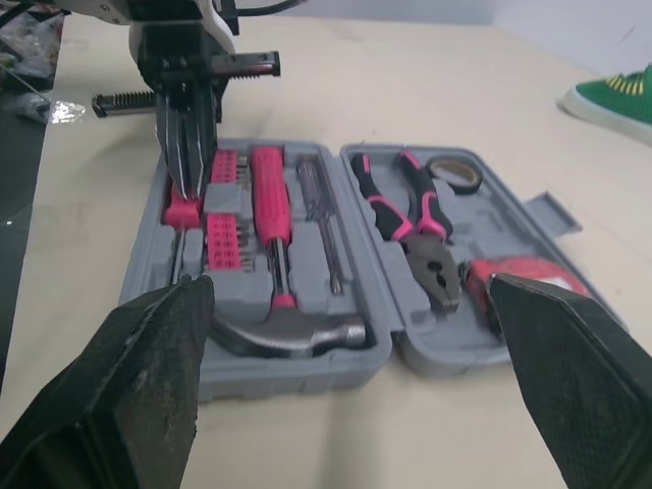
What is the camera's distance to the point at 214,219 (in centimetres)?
23.4

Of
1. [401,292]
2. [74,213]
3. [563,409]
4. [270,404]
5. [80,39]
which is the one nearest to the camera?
[563,409]

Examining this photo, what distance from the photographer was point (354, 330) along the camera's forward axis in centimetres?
19.1

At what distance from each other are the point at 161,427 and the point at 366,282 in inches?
6.06

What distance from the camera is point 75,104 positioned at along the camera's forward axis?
0.359m

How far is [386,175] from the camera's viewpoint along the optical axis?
31.2cm

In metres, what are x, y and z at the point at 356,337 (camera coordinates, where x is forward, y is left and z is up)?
(0.188, -0.012, -0.042)

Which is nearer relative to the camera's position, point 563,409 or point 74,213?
point 563,409

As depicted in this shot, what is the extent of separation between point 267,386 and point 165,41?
197mm

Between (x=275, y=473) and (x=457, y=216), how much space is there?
0.195m

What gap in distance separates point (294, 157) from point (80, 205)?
14.6 cm

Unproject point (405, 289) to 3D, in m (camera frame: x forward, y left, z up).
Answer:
(0.214, -0.041, -0.023)

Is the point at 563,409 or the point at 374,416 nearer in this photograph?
the point at 563,409

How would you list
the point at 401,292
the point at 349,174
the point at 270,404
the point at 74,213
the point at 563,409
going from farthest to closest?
1. the point at 349,174
2. the point at 74,213
3. the point at 401,292
4. the point at 270,404
5. the point at 563,409

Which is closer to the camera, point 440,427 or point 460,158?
point 440,427

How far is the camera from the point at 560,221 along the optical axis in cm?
27.5

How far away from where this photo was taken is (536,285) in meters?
0.085

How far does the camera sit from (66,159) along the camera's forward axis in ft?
0.956

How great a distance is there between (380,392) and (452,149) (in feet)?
0.750

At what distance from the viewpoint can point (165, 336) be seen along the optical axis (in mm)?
70

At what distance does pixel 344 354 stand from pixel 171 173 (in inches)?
5.80

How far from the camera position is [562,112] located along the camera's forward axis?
0.527 meters

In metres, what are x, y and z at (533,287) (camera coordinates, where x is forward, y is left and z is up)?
(0.082, -0.042, -0.008)
